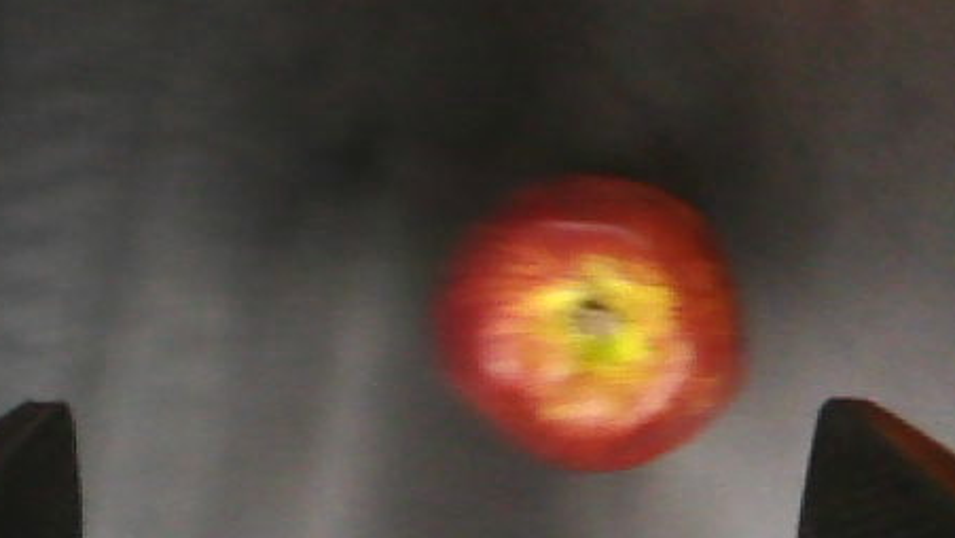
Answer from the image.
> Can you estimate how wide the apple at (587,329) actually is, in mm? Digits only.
65
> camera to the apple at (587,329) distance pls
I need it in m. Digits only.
0.220
